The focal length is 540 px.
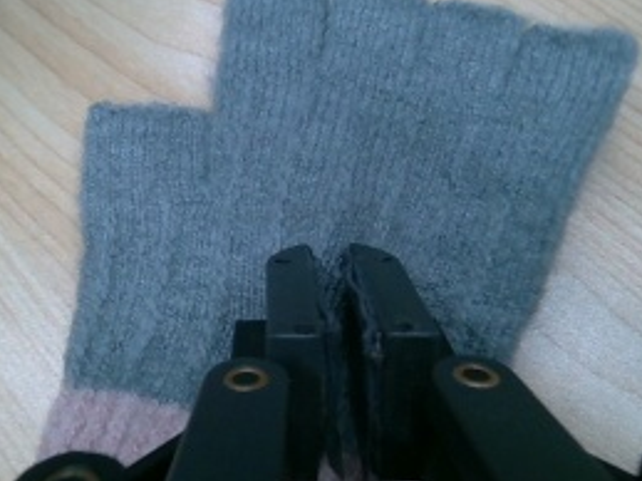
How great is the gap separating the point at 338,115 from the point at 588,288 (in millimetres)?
65

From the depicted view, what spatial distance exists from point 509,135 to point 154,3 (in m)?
0.099

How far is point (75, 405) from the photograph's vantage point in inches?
4.38

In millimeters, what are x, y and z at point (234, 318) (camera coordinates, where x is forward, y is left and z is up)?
(96, 16, -14)

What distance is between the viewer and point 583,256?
121 millimetres

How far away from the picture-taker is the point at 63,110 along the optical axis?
0.437 ft

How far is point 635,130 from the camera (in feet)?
0.429

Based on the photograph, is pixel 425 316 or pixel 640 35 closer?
pixel 425 316

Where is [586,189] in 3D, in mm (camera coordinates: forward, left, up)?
(123, -58, 11)

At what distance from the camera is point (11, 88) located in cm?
13.5

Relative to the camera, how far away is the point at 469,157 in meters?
0.102

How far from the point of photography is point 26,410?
0.364 feet

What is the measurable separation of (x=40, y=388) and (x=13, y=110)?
71 millimetres

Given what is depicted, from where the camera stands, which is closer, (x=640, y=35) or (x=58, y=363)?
(x=58, y=363)

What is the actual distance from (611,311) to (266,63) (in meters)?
0.091

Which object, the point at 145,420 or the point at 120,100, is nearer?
the point at 145,420

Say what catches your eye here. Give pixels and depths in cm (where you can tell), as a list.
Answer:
- pink cuff (92, 425)
- grey fingerless glove (380, 115): 11.0 cm

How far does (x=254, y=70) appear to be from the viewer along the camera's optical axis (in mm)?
117
